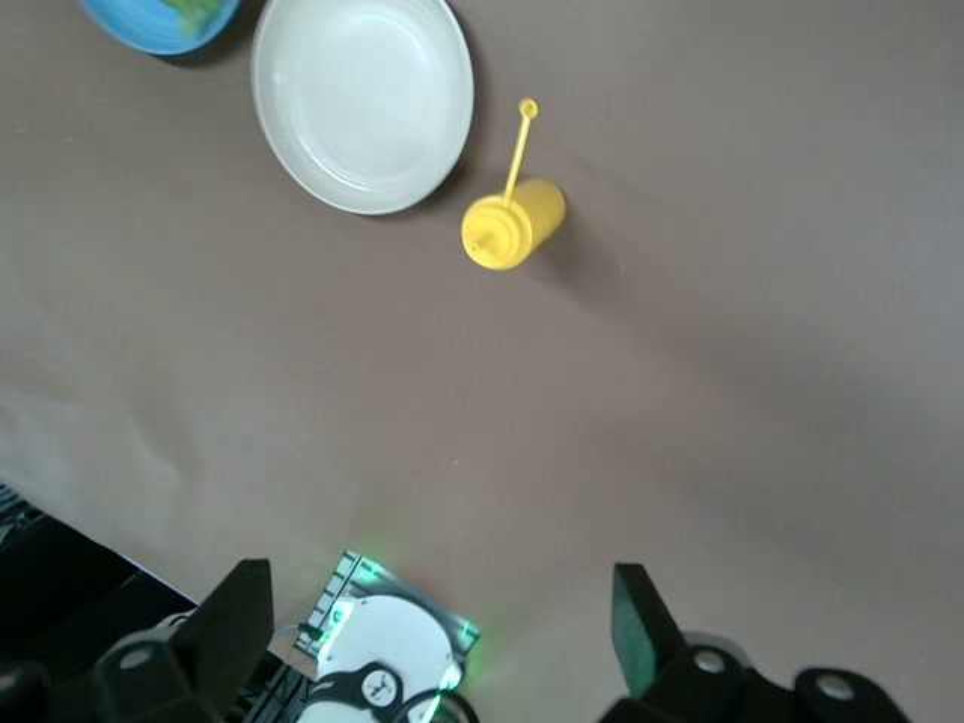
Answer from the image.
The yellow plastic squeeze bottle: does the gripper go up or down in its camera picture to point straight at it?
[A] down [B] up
[B] up
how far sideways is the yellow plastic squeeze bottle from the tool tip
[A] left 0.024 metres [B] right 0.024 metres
[B] right 0.024 metres
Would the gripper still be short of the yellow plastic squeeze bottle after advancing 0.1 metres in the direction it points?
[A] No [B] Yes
[B] Yes
